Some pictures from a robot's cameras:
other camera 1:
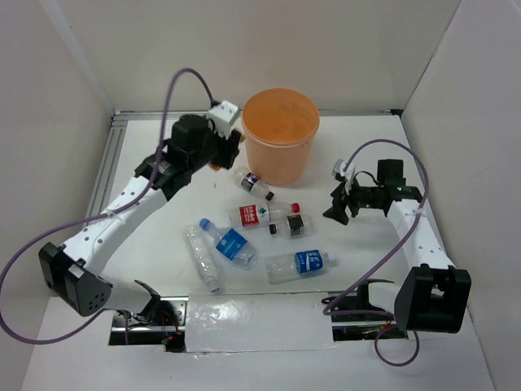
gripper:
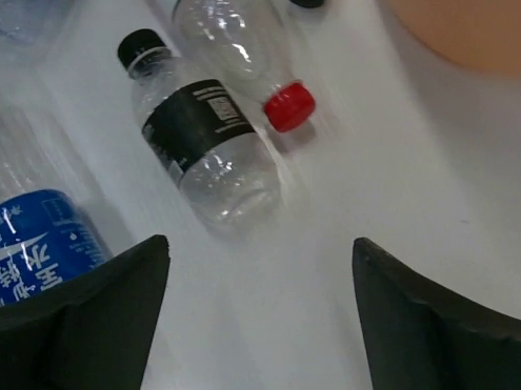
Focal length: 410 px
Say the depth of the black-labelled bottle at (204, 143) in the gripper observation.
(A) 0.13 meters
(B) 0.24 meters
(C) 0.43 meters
B
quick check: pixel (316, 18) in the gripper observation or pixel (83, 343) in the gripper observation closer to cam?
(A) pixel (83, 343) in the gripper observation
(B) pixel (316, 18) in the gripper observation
A
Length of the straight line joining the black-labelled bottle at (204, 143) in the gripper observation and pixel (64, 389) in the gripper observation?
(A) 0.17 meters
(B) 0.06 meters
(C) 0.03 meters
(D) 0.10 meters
A
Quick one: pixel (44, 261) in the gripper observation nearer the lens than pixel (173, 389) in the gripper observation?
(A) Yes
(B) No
A
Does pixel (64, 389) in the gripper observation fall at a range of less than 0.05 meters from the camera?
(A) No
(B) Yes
A
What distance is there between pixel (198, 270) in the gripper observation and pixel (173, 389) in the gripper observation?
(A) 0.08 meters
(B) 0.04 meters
A
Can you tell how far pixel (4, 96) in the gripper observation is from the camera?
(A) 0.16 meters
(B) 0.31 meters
B
